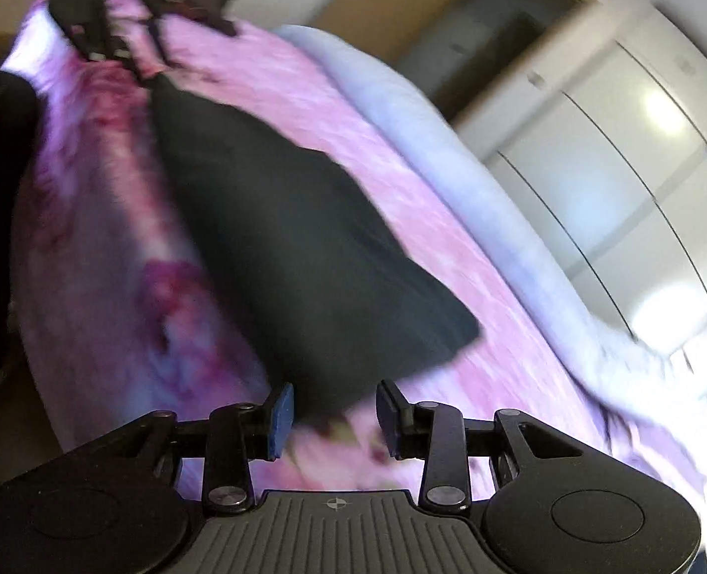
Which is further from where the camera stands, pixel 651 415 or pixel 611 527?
pixel 651 415

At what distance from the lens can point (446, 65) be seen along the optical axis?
2590mm

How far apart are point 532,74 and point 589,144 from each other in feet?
1.753

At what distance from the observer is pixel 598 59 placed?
154.2 cm

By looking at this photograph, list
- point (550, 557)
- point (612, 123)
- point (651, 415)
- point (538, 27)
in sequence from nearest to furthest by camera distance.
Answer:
point (550, 557) < point (651, 415) < point (612, 123) < point (538, 27)

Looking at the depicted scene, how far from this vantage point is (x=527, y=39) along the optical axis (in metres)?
2.216

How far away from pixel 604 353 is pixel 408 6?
216.9 cm

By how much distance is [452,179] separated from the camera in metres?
0.834

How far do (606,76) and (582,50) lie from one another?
0.212 meters

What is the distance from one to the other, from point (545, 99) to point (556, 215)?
0.702 meters

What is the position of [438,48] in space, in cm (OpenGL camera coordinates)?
(72.0, 198.5, -256.1)

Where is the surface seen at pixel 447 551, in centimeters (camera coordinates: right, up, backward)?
(1.3, -3.6, -4.1)

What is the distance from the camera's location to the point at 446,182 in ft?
2.747

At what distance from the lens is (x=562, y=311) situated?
0.745m

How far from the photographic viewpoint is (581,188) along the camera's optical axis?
5.750ft

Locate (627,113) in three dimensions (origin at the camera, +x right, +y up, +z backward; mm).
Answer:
(1589, 1019, -1529)

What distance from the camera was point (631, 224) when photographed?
1617 millimetres

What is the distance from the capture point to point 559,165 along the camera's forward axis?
1.798 m

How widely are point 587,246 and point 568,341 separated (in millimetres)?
1378

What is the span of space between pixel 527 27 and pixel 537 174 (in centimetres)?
150.3

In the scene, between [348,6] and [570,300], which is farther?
[348,6]

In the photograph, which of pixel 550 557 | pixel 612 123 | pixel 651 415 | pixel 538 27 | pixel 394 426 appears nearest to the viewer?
pixel 550 557
